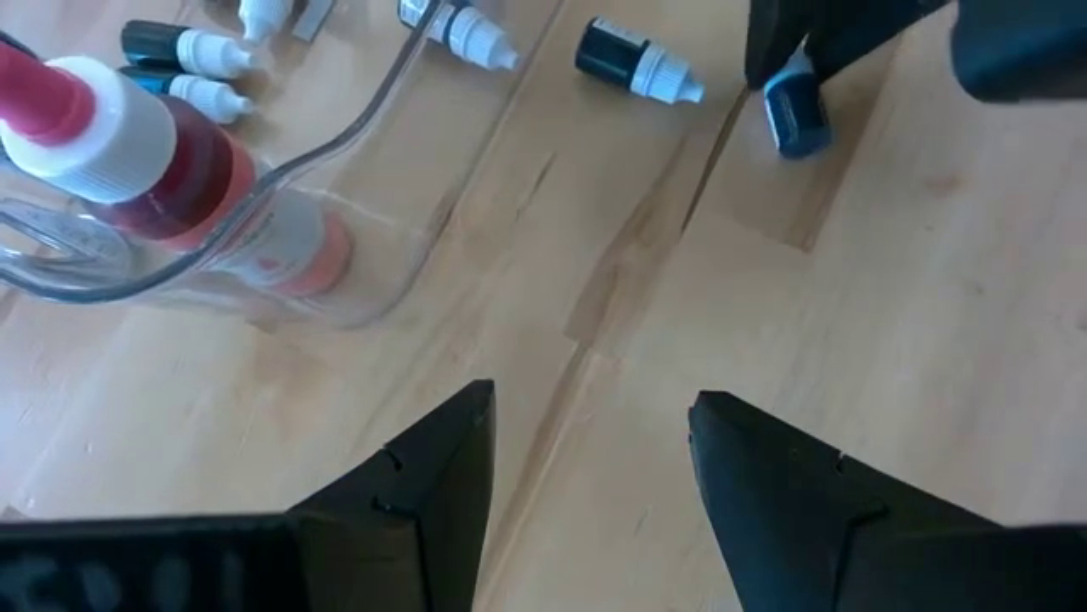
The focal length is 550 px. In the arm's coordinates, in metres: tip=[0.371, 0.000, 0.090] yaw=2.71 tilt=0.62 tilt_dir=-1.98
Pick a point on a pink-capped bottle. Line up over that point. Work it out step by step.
Pink-capped bottle: at (119, 145)
Where the gripper would land: (584, 431)
Gap right in the image ≈ -0.098 m
Gap up in the image ≈ 0.053 m
Image right, in the arm's axes = (cos(yaw), sin(yaw)) = (cos(2.71), sin(2.71)) = (-0.908, 0.418)
Image up, in the arm's axes = (-sin(yaw), cos(yaw)) = (-0.418, -0.908)
Move = gap right * image right + gap up * image up = -0.098 * (-0.908, 0.418) + 0.053 * (-0.418, -0.908) = (0.067, -0.089) m
New position = tip + move = (0.371, 0.000) + (0.067, -0.089) = (0.438, -0.089) m
Distance to move = sqrt(0.067^2 + (-0.089)^2) = 0.111 m
Lined up to begin with (within 0.02 m)? 0.111 >= 0.02, so no
